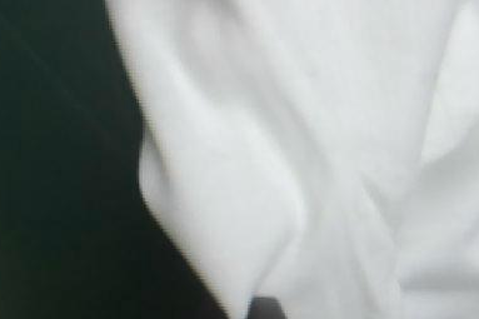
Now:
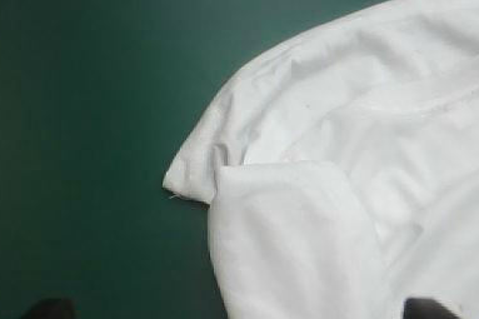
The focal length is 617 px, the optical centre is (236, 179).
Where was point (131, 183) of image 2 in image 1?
out of view
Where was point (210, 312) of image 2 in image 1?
out of view
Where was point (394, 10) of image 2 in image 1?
out of view
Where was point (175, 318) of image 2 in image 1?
out of view
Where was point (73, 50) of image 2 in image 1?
out of view
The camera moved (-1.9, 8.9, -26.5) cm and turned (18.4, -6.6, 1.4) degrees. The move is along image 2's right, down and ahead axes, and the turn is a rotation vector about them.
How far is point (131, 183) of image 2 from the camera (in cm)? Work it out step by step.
Match in image 1: out of view, so can't triangulate
Estimated depth ≈ 42.0 cm
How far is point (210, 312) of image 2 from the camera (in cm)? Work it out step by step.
Match in image 1: out of view, so can't triangulate
Estimated depth ≈ 39.1 cm
